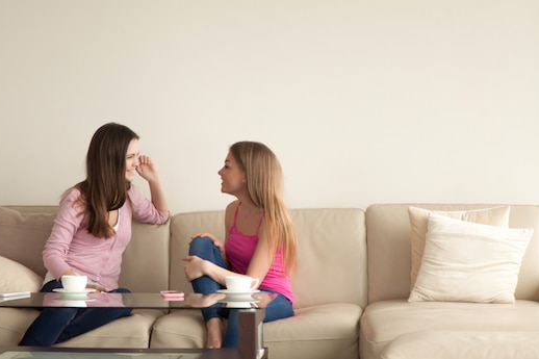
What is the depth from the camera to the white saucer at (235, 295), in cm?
257.8
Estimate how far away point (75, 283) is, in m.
2.615
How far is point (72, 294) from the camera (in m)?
2.622
